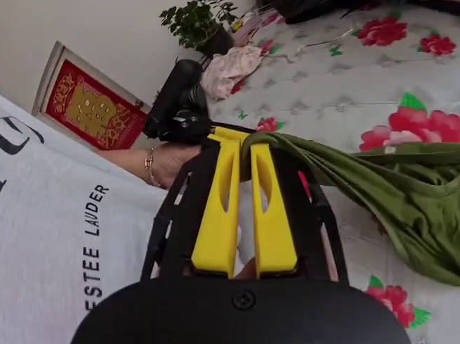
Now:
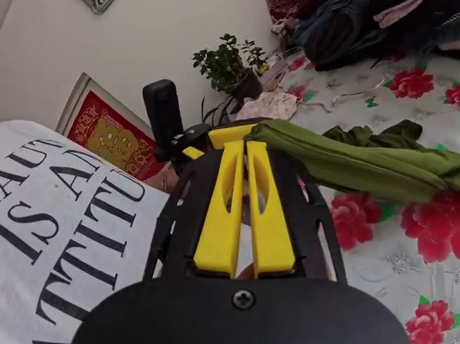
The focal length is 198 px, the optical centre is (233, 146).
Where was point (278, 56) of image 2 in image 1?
[253, 12]
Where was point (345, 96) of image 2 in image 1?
[310, 46]
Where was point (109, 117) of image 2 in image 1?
[86, 84]
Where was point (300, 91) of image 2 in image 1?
[267, 45]
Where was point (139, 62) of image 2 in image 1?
[111, 25]
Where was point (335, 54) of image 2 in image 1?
[304, 5]
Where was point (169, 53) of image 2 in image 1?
[141, 14]
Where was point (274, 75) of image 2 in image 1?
[247, 31]
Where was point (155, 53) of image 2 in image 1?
[127, 15]
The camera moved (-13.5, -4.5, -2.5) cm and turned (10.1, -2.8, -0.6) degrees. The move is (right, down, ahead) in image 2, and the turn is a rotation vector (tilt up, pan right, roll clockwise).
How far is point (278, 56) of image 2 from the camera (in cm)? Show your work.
Same point in image 1: (253, 12)
Lens distortion: too large to triangulate
Estimated depth ≈ 151.1 cm
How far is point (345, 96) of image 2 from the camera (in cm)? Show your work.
Same point in image 1: (310, 46)
Lens distortion: too large to triangulate
Estimated depth ≈ 72.0 cm
